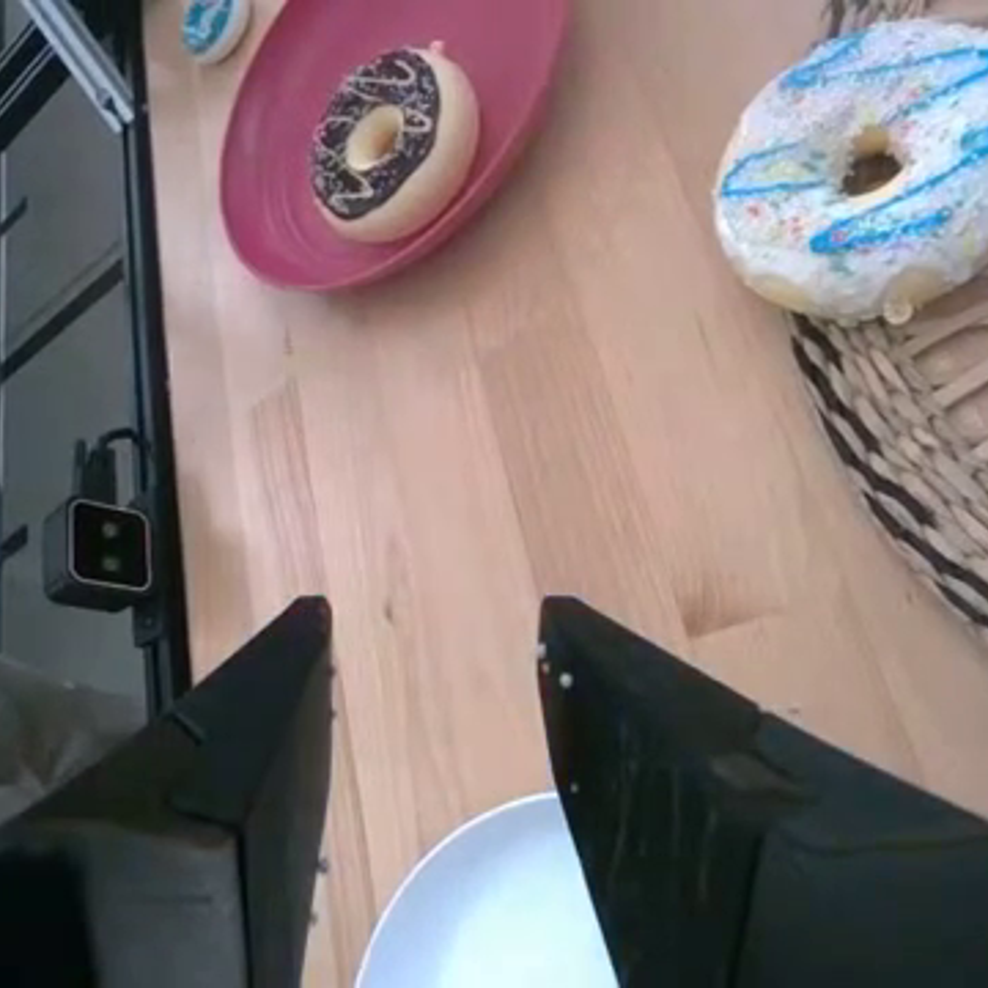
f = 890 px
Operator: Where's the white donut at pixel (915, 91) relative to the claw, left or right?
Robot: Right for the white donut at pixel (915, 91).
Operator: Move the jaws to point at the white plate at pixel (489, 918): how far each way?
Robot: 2.9 cm right and 17.7 cm down to line up with the white plate at pixel (489, 918).
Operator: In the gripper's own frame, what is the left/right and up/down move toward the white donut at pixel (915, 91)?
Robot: To line the gripper up with the white donut at pixel (915, 91) in its own frame, it should move 13.6 cm right and 7.3 cm up.
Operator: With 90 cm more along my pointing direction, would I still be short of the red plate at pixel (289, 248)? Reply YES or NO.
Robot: NO.
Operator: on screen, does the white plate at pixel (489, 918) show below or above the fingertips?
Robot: In the picture, the white plate at pixel (489, 918) is below the fingertips.
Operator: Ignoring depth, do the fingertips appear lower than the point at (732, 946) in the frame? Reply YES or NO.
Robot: NO.
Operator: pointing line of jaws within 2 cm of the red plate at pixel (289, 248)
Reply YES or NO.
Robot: NO.
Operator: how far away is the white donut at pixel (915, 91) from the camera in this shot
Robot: Roughly 23.4 cm from the viewpoint.
